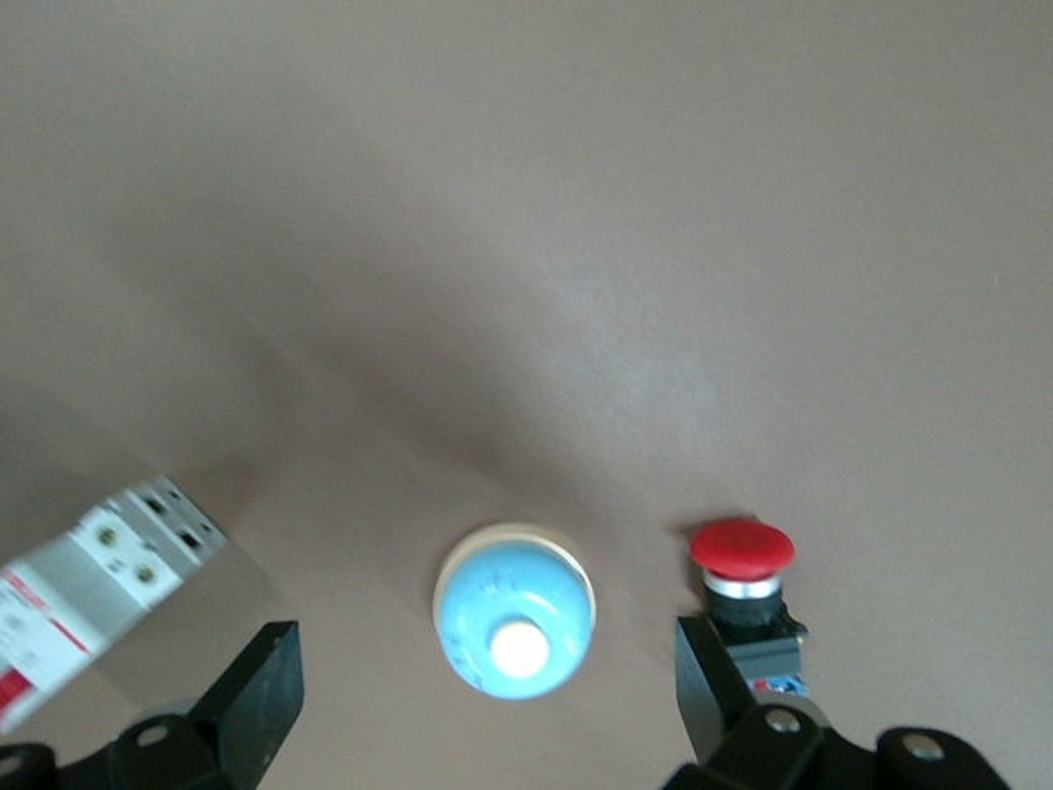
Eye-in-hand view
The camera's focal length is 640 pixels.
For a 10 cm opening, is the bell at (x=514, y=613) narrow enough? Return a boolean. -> True
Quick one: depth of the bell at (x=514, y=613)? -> That's 225 mm.
